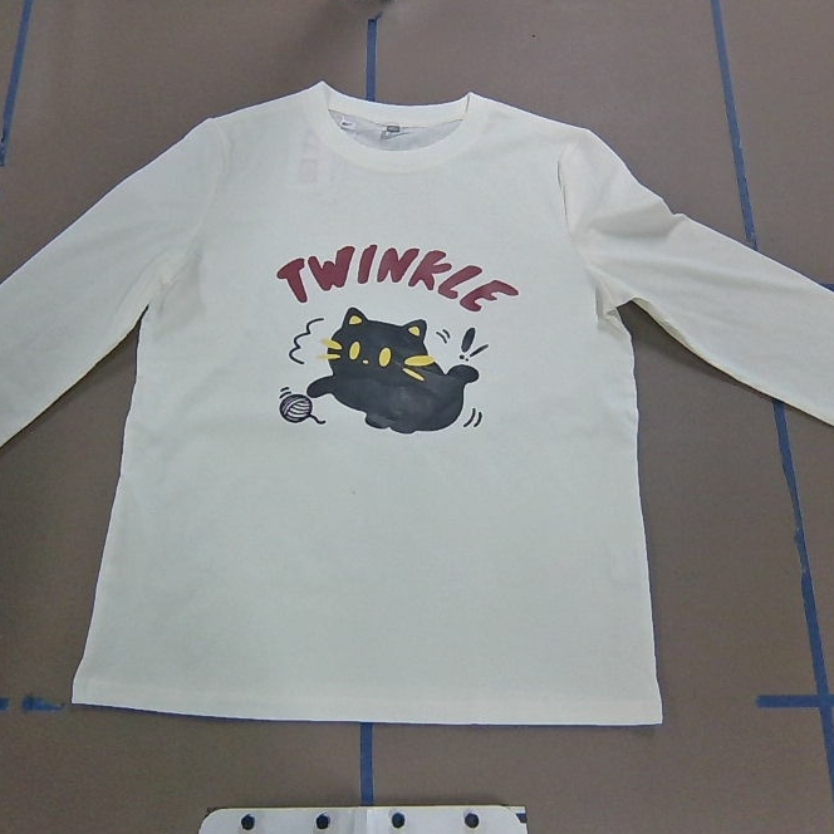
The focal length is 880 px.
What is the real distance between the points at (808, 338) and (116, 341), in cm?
69.0
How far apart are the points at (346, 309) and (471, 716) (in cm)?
40.2
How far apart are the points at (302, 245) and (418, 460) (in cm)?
26.3
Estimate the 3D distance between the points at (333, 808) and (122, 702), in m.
0.201
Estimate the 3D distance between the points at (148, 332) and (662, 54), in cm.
66.1
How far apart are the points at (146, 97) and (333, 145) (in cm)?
22.1
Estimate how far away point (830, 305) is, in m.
0.898
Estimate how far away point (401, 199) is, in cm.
93.4
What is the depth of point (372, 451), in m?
0.833
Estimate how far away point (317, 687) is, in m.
0.759
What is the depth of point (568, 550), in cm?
80.2
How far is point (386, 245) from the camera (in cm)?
91.5
